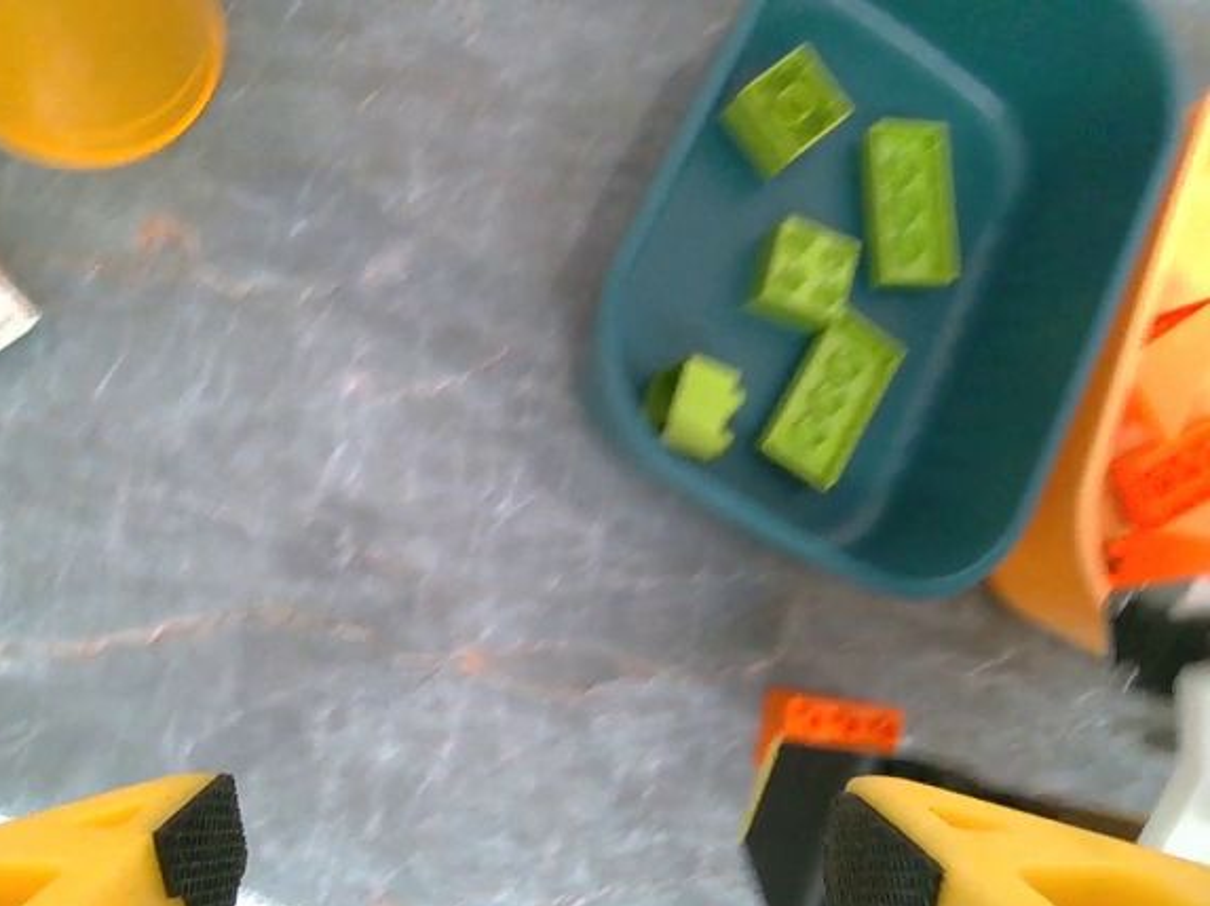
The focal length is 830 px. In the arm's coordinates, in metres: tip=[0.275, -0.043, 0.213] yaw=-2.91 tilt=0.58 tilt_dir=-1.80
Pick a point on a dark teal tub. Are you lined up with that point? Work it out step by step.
Dark teal tub: pixel (1056, 96)
Where the gripper would land: (380, 644)
Error right in the picture ≈ 0.268 m
Error up in the picture ≈ 0.214 m
Picture right, in the arm's axes = (cos(yaw), sin(yaw)) = (cos(-2.91), sin(-2.91)) = (-0.973, -0.230)
Picture up, in the arm's axes = (-sin(yaw), cos(yaw)) = (0.230, -0.973)
Move = error right · picture right + error up · picture up = 0.268 · (-0.973, -0.230) + 0.214 · (0.230, -0.973) = (-0.212, -0.270) m
New position = tip + move = (0.275, -0.043) + (-0.212, -0.270) = (0.063, -0.313) m
Length of the move = √((-0.212)² + (-0.270)²) = 0.343 m
Lined up (within 0.02 m)? 0.343 ≥ 0.02, so no
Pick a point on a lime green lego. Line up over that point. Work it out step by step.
Lime green lego: pixel (852, 364)
Where the gripper would land: (380, 644)
Error right in the picture ≈ 0.181 m
Error up in the picture ≈ 0.103 m
Picture right, in the arm's axes = (cos(yaw), sin(yaw)) = (cos(-2.91), sin(-2.91)) = (-0.973, -0.230)
Picture up, in the arm's axes = (-sin(yaw), cos(yaw)) = (0.230, -0.973)
Move = error right · picture right + error up · picture up = 0.181 · (-0.973, -0.230) + 0.103 · (0.230, -0.973) = (-0.152, -0.142) m
New position = tip + move = (0.275, -0.043) + (-0.152, -0.142) = (0.123, -0.185) m
Length of the move = √((-0.152)² + (-0.142)²) = 0.208 m
Lined up already (within 0.02 m)? 0.208 ≥ 0.02, so no
